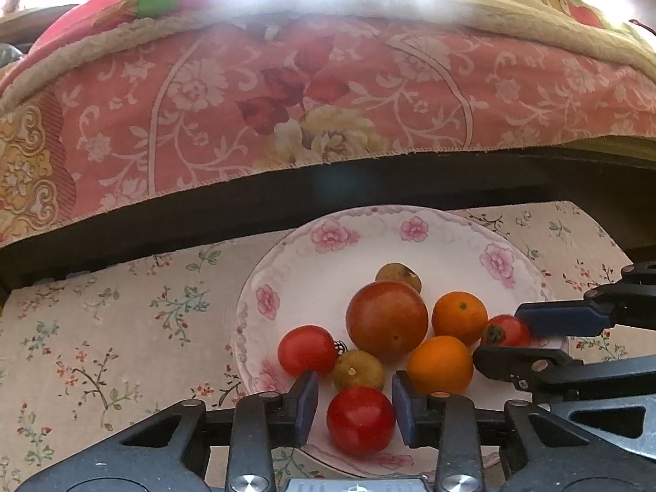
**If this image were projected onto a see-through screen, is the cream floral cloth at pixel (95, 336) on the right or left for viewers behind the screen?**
Right.

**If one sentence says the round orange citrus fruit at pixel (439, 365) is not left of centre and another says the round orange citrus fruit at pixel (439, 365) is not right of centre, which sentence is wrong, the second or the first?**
The second.

